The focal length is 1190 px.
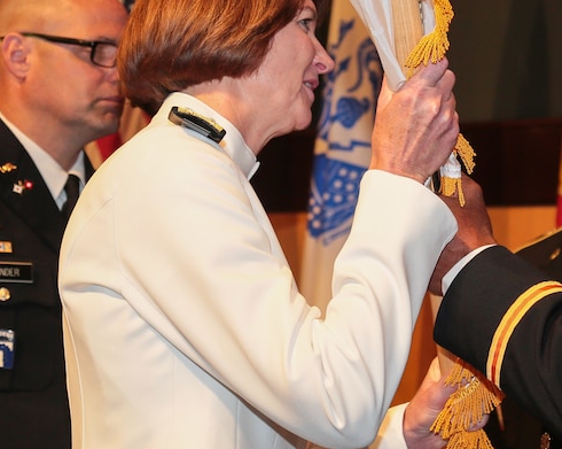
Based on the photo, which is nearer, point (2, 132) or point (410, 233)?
point (410, 233)

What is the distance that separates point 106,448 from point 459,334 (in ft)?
1.62

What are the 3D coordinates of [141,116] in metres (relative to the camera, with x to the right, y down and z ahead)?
(-0.44, -0.35, 3.87)

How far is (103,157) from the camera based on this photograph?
3.88 metres

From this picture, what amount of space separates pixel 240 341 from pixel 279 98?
43 centimetres

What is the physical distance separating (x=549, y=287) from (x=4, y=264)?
1357 mm

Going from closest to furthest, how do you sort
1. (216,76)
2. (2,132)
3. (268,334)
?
(268,334), (216,76), (2,132)

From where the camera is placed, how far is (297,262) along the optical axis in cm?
487

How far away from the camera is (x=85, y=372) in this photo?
1.67 m

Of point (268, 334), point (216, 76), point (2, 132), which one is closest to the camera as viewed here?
point (268, 334)

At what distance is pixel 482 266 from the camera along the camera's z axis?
1.64 meters

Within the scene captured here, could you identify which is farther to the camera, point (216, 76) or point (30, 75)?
point (30, 75)

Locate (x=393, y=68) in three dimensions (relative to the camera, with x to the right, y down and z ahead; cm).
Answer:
(17, -23, 178)

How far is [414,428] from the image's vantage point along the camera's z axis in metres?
1.97

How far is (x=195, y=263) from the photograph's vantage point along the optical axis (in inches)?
58.9

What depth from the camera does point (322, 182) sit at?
12.6ft

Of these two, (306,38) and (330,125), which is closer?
(306,38)

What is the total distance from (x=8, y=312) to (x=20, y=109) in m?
0.56

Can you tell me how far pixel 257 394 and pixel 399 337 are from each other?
0.64ft

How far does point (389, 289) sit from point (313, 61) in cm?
44

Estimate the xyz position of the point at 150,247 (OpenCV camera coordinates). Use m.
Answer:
(-0.16, 0.03, 1.54)

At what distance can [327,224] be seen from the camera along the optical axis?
3.82 m

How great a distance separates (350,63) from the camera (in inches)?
152
